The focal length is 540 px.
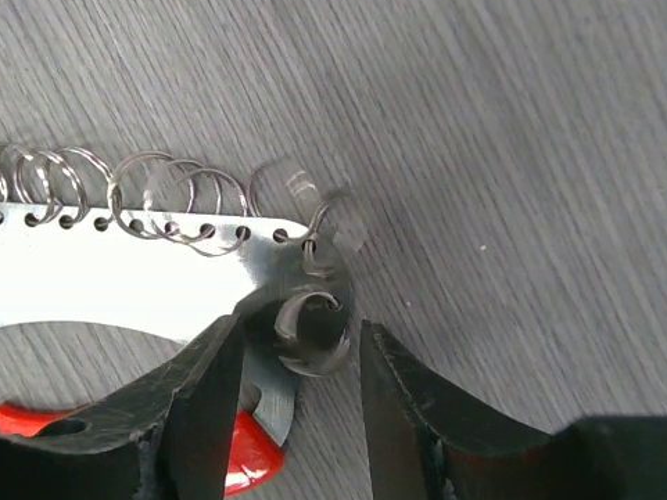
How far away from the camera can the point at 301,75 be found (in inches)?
5.86

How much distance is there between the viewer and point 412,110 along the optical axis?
15.0cm

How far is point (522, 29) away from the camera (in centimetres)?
14.8

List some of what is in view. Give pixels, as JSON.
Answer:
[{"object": "keyring", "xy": [71, 261]}]

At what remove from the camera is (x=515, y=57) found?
0.149 m

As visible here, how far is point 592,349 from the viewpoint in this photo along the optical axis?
0.516ft

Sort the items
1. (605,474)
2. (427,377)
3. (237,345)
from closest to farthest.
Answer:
(605,474) < (427,377) < (237,345)

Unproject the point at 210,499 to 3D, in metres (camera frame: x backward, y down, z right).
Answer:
(-0.101, 0.048, -0.024)

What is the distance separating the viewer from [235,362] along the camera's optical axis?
13.3 cm

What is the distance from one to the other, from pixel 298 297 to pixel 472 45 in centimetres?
8.3

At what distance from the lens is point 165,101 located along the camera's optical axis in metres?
0.149

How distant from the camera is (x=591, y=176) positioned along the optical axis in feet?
0.500

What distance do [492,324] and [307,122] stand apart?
0.077 metres

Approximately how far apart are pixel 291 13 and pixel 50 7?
6.6cm

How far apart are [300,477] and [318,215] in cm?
7.8

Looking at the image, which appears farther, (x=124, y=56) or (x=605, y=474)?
(x=124, y=56)

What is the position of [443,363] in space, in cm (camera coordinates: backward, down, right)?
(-15.7, 3.3, 3.1)

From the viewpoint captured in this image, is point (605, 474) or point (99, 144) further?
point (99, 144)
